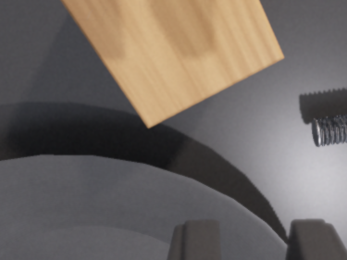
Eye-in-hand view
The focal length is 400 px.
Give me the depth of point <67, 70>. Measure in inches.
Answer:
6
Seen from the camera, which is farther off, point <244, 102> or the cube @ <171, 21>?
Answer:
point <244, 102>
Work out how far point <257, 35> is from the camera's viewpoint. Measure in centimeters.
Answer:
11
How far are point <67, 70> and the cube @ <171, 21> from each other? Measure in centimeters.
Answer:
7
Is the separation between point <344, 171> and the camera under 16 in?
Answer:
Yes.
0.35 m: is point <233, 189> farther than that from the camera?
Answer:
No.
